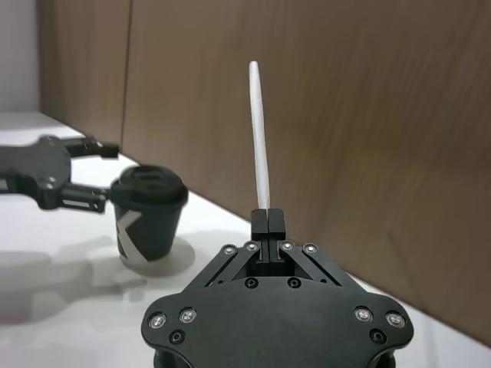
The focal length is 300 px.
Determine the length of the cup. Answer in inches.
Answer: Approx. 4.7 inches.
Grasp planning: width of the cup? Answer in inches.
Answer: Approx. 3.0 inches.
